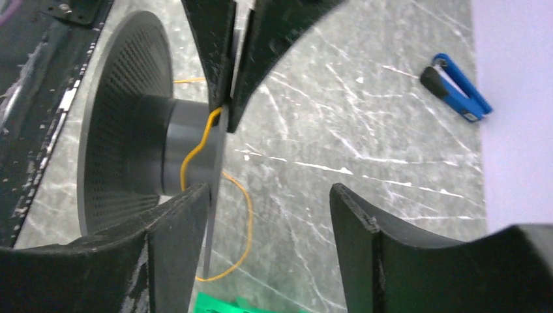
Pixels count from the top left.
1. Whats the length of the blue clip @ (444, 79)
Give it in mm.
137 millimetres
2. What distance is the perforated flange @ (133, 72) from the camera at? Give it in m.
0.180 metres
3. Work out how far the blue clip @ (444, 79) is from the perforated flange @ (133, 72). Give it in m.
0.550 metres
